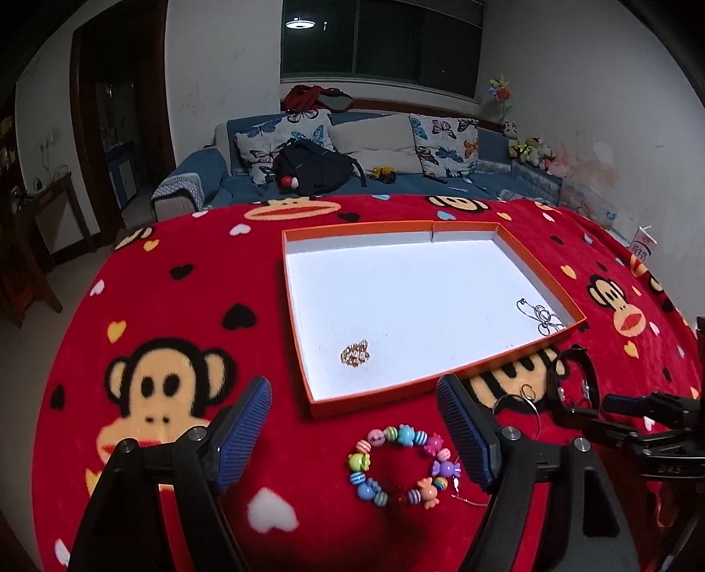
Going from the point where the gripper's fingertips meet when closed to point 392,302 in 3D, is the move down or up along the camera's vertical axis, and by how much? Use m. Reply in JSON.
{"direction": "up", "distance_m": 0.038}

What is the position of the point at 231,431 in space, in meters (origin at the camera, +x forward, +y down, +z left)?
(0.074, 0.040, 0.039)

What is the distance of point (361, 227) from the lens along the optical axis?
291 mm

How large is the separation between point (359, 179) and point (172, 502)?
5.036 feet

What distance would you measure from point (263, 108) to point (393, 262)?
5.850 ft

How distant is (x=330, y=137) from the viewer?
1426 mm

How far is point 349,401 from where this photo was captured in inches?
6.13

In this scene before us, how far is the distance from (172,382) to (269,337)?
0.09 m

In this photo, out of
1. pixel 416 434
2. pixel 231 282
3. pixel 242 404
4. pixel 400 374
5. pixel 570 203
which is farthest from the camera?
pixel 570 203

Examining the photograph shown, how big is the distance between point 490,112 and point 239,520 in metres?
3.12

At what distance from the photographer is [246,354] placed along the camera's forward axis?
0.663 feet

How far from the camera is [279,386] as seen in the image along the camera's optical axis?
0.18m

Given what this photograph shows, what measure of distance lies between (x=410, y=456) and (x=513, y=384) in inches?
4.44

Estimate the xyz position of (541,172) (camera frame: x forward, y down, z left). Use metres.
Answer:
(1.544, -1.048, -1.470)

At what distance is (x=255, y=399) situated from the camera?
0.312 feet

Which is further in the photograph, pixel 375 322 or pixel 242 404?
pixel 375 322

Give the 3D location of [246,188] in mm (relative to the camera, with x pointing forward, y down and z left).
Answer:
(1247, -620, 557)

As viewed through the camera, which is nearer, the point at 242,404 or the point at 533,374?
the point at 242,404

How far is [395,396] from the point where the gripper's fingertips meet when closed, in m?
0.05

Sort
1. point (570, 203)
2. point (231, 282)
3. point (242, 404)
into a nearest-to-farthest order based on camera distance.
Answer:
point (242, 404)
point (231, 282)
point (570, 203)

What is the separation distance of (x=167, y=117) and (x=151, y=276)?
1.78 m

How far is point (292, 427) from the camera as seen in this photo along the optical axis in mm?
165

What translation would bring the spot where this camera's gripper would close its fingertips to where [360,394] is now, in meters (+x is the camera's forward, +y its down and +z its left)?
(0.023, 0.017, -0.004)

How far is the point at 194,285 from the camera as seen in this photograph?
25.6cm

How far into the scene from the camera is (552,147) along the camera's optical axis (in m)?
1.46

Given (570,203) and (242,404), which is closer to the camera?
(242,404)

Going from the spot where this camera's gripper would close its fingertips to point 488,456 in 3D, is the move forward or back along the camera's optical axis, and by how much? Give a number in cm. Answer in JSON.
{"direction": "back", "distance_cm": 6.8}
